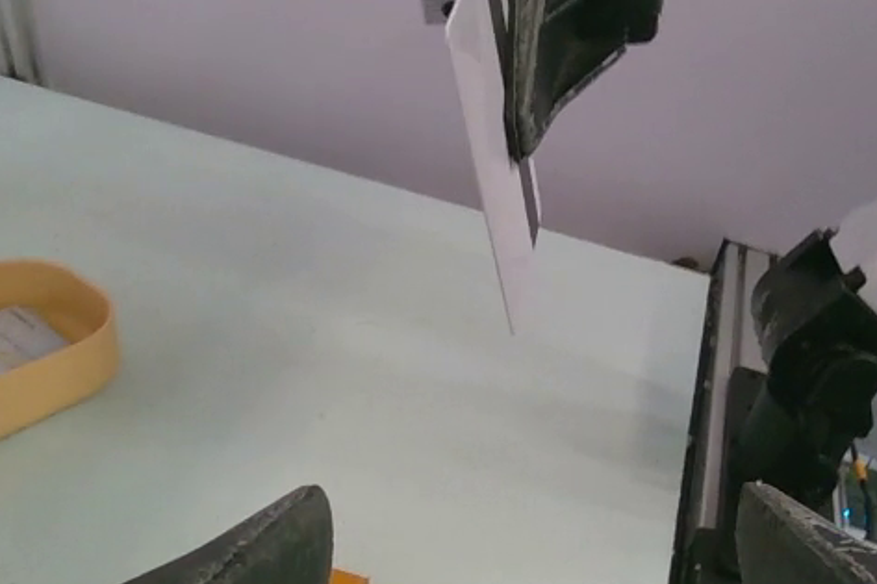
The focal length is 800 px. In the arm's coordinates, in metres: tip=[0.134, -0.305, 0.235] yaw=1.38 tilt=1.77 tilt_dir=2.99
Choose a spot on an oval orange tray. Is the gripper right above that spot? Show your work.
Oval orange tray: at (30, 405)
Where the gripper would land: below the image
Gap right in the image ~ -0.240 m
Gap up in the image ~ 0.224 m
Image right, in the arm's axes = (cos(yaw), sin(yaw)) = (cos(1.38), sin(1.38)) = (0.190, 0.982)
Image up, in the arm's axes = (-sin(yaw), cos(yaw)) = (-0.982, 0.190)
Move = gap right * image right + gap up * image up = -0.240 * (0.190, 0.982) + 0.224 * (-0.982, 0.190) = (-0.266, -0.193) m
Goal = tip + move = (0.134, -0.305) + (-0.266, -0.193) = (-0.132, -0.498) m
Length of the move = sqrt((-0.266)**2 + (-0.193)**2) = 0.329 m
Lined up (within 0.02 m)? 0.329 >= 0.02, so no
